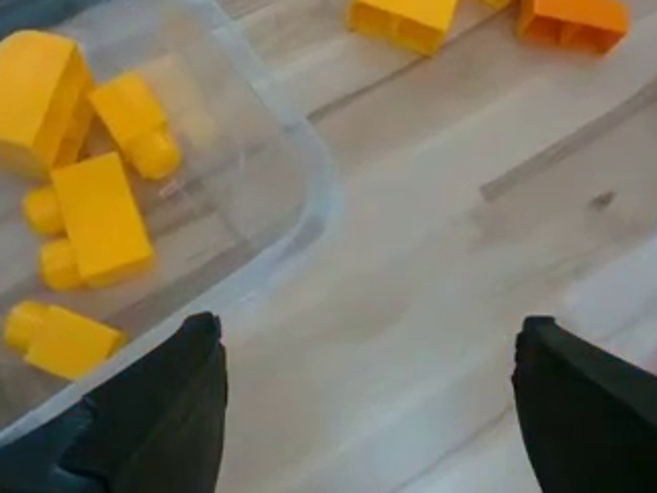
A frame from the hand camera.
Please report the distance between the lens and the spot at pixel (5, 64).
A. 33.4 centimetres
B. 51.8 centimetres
A.

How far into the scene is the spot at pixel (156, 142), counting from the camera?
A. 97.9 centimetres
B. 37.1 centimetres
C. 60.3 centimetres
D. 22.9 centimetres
B.

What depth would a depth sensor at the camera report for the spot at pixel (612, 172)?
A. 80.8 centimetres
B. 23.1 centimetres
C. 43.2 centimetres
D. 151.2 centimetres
C.

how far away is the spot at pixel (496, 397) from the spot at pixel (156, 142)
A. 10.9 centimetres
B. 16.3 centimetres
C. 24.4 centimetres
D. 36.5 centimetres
C.

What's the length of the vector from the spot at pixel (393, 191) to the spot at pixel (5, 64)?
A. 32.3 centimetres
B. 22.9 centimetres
B.

